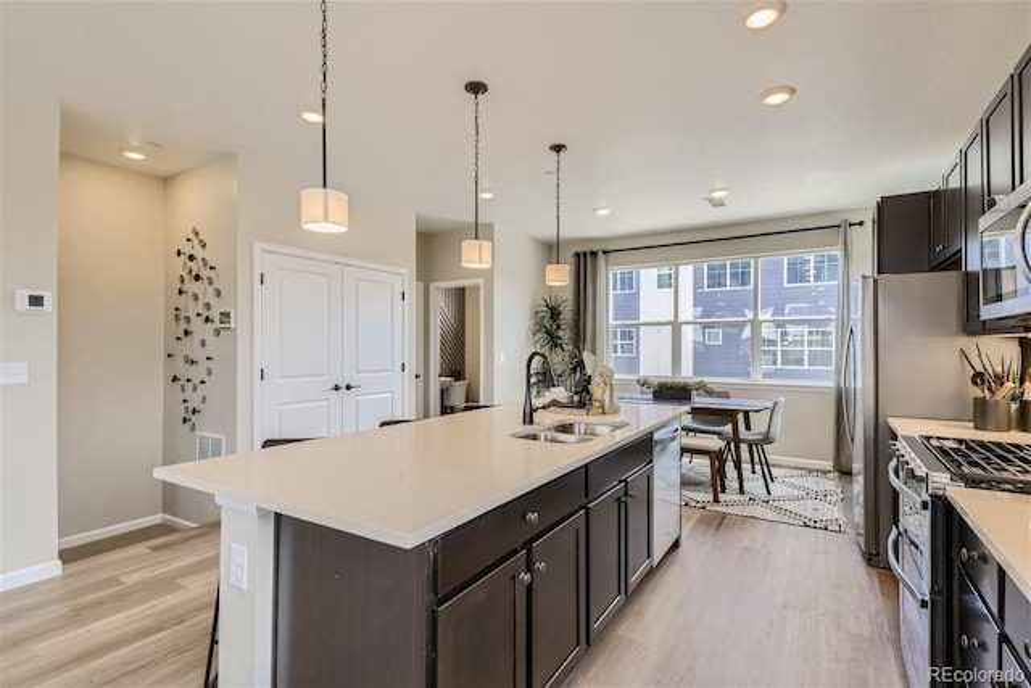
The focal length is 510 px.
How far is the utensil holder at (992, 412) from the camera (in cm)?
241.2
